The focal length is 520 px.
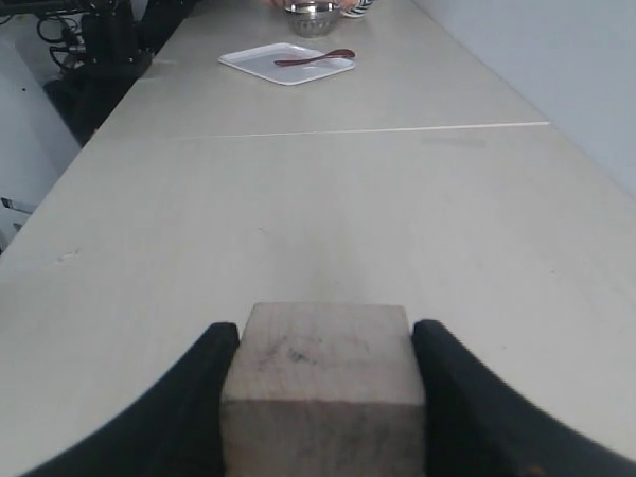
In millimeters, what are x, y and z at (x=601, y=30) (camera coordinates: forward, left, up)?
(639, -350, 257)

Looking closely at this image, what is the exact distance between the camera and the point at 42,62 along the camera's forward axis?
1.261 meters

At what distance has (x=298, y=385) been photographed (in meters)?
0.090

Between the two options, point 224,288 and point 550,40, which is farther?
point 550,40

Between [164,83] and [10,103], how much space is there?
0.470 m

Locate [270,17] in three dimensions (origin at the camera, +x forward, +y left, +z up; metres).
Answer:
(1.424, 0.130, 0.610)

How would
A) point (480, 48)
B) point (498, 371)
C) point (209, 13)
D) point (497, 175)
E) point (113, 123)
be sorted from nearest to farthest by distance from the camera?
point (498, 371) < point (497, 175) < point (113, 123) < point (480, 48) < point (209, 13)

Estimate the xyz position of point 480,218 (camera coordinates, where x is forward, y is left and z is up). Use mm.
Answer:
(576, -179, 22)

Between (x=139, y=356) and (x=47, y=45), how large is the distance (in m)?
1.088

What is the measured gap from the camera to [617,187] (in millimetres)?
620

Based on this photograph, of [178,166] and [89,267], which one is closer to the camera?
[89,267]

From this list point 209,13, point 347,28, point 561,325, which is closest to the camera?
point 561,325

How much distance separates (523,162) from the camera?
0.680 metres

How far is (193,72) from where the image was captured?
1.036 metres

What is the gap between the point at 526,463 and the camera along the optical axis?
66 millimetres

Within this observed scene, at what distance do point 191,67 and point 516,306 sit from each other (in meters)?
0.855

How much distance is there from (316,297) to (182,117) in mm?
498

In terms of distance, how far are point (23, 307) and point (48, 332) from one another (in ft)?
0.157

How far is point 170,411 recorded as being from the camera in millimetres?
81

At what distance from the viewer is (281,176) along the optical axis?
673mm

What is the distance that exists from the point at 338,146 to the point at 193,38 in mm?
712

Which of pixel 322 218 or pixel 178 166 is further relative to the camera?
pixel 178 166

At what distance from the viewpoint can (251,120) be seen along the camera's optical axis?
32.53 inches
